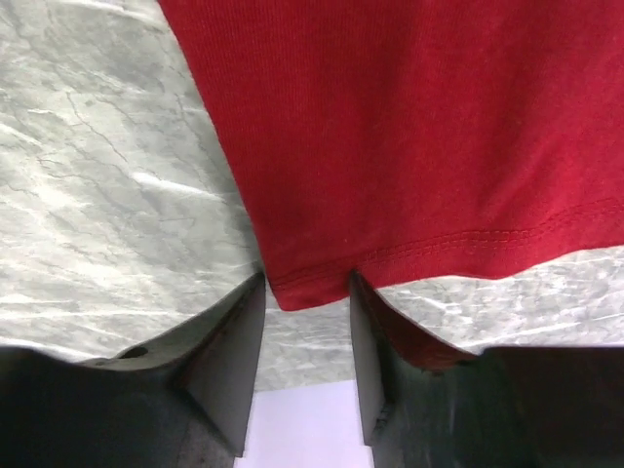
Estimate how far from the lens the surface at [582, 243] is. approx. 14.3 cm
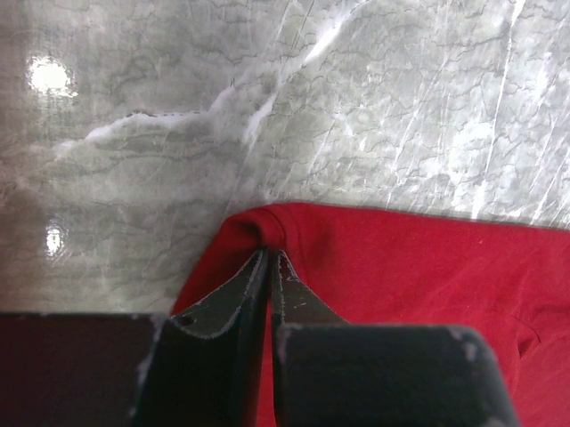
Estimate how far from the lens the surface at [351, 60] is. approx. 14.0 cm
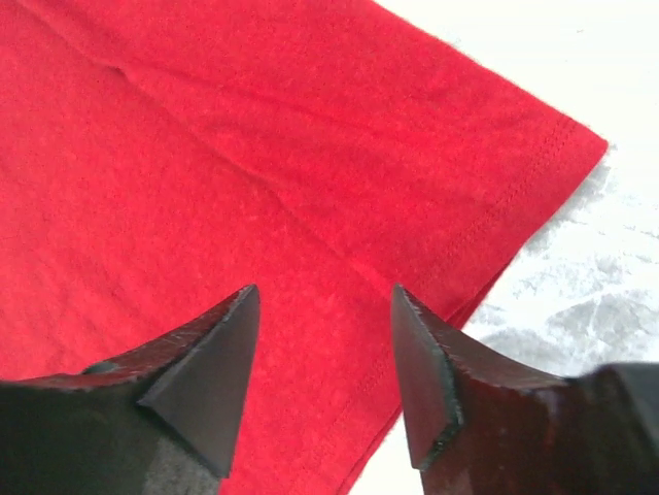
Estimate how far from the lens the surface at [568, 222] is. approx. 20.1 cm
